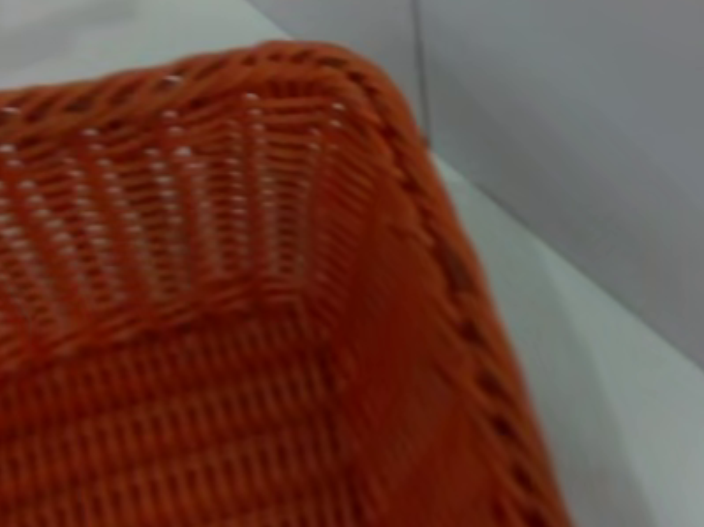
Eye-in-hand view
### Tell me the distance between the camera and the orange basket near (x=207, y=455). (Unit: cm)
32.3 cm

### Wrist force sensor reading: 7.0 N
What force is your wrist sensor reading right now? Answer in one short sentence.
My wrist force sensor reads 7.0 N.

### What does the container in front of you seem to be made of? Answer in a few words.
Woven wicker or wicker-like plastic

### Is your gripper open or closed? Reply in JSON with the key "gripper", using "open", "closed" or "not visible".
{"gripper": "not visible"}

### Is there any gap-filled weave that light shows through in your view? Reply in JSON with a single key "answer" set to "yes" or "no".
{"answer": "yes"}

### Relative to the camera, is the spot at (x=597, y=23) nearer than the spot at (x=242, y=150)? Reply YES or NO.
YES

